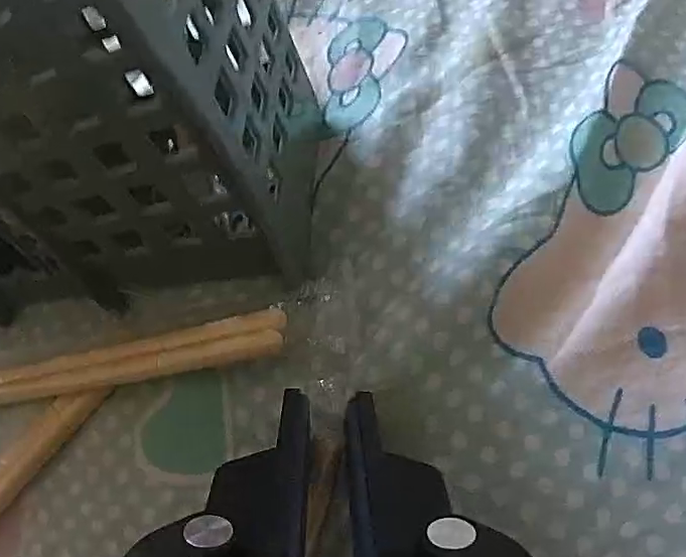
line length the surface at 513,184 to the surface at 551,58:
49 mm
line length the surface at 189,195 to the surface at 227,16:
39 mm
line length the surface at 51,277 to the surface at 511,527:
141 mm
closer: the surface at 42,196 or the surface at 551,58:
the surface at 42,196
